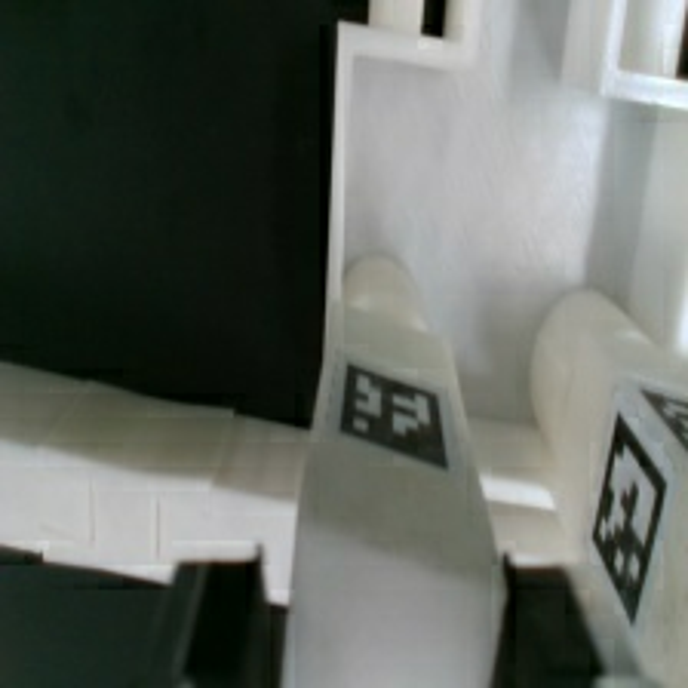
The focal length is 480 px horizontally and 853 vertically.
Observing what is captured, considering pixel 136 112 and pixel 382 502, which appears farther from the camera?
pixel 136 112

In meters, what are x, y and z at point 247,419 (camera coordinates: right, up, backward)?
(-0.036, -0.016, -0.171)

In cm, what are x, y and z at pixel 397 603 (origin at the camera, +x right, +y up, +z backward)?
(0.7, -2.1, -6.7)

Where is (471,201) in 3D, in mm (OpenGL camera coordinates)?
(40, 25, -158)

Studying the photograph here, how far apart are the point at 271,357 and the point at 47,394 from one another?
0.073 metres

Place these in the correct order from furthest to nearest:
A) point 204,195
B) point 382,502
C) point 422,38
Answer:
point 204,195 > point 422,38 > point 382,502

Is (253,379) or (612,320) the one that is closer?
(612,320)

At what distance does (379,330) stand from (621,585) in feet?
0.203

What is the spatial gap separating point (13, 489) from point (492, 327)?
0.498ft

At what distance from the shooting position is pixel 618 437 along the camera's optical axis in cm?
11.9

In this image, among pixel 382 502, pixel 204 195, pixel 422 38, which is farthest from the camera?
pixel 204 195

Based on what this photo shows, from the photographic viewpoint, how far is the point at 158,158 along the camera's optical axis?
0.515 feet

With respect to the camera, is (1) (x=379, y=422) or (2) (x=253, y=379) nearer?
(1) (x=379, y=422)

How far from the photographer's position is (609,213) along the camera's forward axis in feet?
0.517

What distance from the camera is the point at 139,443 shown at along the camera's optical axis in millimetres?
152

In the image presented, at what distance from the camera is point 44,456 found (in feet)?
0.466

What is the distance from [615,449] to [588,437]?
0.035 ft

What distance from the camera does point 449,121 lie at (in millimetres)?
154

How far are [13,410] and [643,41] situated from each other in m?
0.199

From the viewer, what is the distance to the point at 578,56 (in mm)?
150

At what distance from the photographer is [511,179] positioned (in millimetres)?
156

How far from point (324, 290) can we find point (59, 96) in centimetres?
9.0

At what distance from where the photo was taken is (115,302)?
6.51 inches
